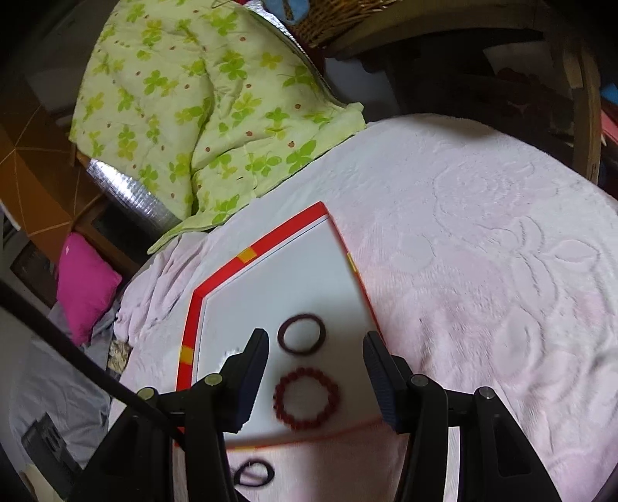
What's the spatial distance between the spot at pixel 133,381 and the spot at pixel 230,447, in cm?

44.8

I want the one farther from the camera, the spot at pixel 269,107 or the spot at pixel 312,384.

spot at pixel 269,107

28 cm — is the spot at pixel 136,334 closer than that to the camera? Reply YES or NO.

NO.

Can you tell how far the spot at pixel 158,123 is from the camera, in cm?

56.8

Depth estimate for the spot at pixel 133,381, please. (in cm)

42.6

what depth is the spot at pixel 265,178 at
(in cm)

59.2

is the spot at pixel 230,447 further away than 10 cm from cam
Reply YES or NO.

YES.

